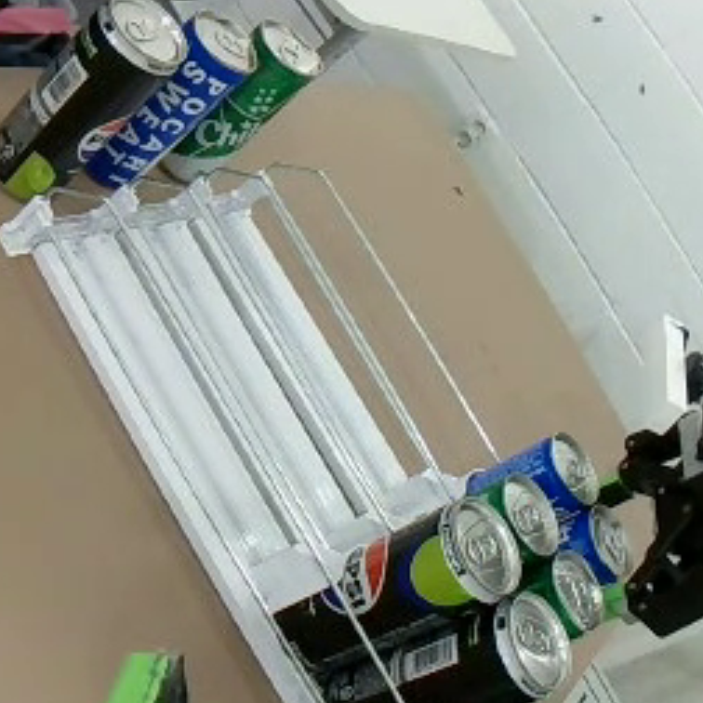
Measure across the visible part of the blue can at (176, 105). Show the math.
Physical span: about 12.7 cm
Edge pixels: (119, 184), (237, 22)
Span in the image = sqrt((237 - 119)^2 + (184 - 22)^2) = 200 px
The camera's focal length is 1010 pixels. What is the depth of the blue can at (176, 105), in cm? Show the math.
Distance from the camera = focal length * physical span / span in the image = 1010 * 12.7 / 200 = 64.1 cm
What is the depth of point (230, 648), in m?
0.545
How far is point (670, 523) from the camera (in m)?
0.574
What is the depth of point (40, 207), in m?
0.561
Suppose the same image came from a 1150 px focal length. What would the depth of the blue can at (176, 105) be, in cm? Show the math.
Distance from the camera = focal length * physical span / span in the image = 1150 * 12.7 / 200 = 73.0 cm
